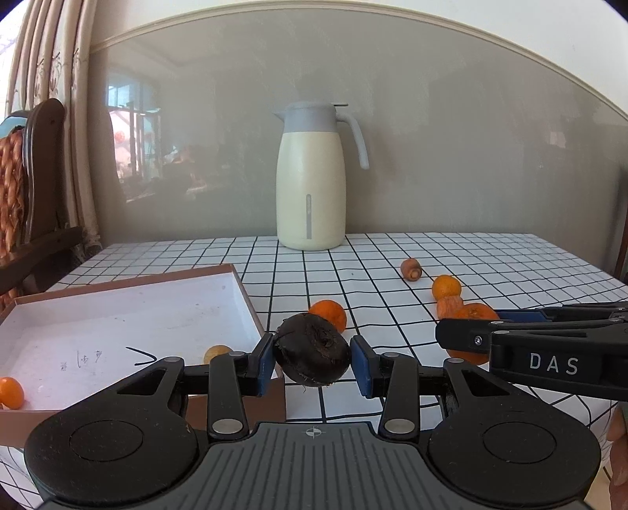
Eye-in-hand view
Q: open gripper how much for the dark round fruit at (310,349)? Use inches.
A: Approx. 1.3 inches.
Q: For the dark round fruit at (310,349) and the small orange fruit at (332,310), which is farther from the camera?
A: The small orange fruit.
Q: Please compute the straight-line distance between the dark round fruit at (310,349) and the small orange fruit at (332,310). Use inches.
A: Approx. 5.8 inches.
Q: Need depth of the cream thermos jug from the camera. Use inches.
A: Approx. 18.9 inches.
